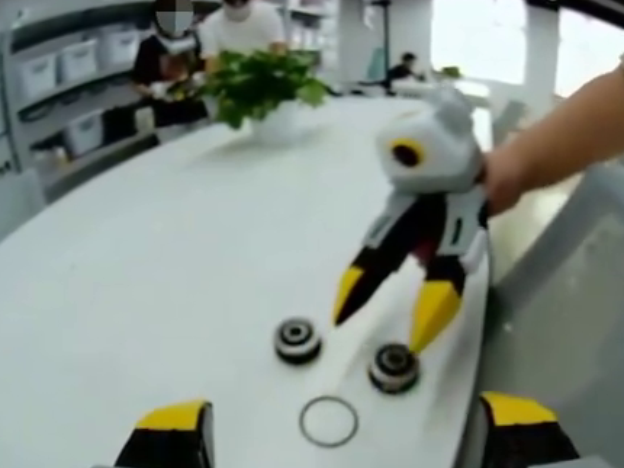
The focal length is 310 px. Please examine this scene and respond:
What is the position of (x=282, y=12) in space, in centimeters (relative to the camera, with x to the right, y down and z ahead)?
(-37.4, -240.7, 271.8)

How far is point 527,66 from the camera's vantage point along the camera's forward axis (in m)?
3.378

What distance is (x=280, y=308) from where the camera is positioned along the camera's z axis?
0.315 m

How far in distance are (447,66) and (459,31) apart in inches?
40.34

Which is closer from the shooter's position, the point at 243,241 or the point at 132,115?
the point at 243,241

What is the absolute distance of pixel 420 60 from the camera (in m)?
4.138

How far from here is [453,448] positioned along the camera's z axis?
0.168 metres

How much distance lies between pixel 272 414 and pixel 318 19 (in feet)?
14.646

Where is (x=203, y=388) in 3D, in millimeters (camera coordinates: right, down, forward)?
(-98, 132, 235)

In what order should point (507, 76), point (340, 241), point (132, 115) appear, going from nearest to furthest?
point (340, 241) → point (132, 115) → point (507, 76)

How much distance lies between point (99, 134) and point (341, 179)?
6.936 feet

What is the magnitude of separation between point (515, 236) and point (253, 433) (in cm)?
43.2

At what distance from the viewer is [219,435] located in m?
0.197

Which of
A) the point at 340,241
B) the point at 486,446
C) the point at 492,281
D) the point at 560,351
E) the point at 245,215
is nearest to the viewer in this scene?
the point at 486,446

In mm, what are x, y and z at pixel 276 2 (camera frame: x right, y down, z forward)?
(-450, -2566, 2701)

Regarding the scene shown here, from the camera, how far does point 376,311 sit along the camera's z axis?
11.76 inches

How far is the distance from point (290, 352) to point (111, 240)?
44.0cm

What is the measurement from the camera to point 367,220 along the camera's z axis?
1.494 feet

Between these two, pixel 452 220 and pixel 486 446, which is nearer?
pixel 486 446

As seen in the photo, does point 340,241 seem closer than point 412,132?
No

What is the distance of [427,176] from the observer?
22.2cm

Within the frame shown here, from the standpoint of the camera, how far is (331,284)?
1.116 ft

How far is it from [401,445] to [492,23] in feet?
17.612
